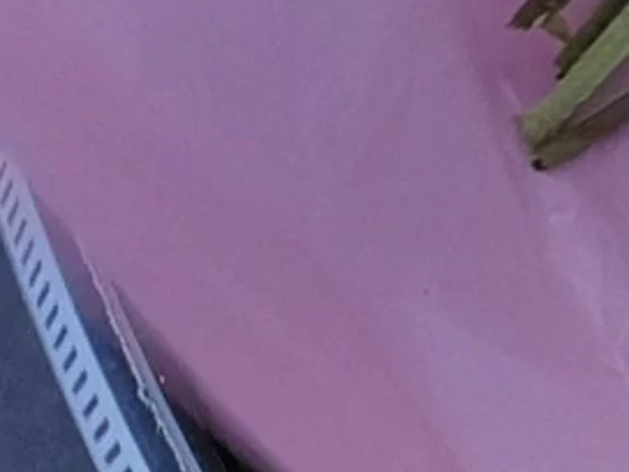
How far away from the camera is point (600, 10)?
0.16 meters

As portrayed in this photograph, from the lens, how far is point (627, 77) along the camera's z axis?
15.6 centimetres

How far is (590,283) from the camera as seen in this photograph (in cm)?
16.8

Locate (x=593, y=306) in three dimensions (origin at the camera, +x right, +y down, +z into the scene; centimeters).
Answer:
(6.1, 1.7, 16.8)

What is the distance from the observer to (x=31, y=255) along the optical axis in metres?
0.34

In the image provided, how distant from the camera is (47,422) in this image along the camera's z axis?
1.145 ft

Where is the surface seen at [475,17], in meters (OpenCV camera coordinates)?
(0.038, -0.052, 0.181)

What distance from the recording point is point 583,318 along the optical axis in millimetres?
167

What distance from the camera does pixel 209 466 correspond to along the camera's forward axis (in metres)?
0.27

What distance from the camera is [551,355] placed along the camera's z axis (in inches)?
6.35

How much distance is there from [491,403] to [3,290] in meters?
0.28

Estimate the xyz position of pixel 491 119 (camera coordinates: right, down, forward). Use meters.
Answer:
(0.040, -0.026, 0.175)

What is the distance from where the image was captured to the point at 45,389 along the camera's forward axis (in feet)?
1.14
